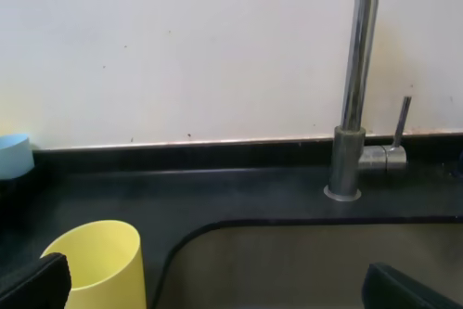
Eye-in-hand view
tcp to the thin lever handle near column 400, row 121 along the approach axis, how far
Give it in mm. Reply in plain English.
Counting only the direction the gripper points, the thin lever handle near column 400, row 121 is ahead of the jaw tips by 277 millimeters.
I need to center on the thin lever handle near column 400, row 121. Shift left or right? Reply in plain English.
Compared with the jaws, the thin lever handle near column 400, row 121 is off to the right.
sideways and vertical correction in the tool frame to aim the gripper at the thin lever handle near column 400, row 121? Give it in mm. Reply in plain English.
Aligning the claw with the thin lever handle near column 400, row 121 in the tool frame takes 211 millimeters right and 46 millimeters down.
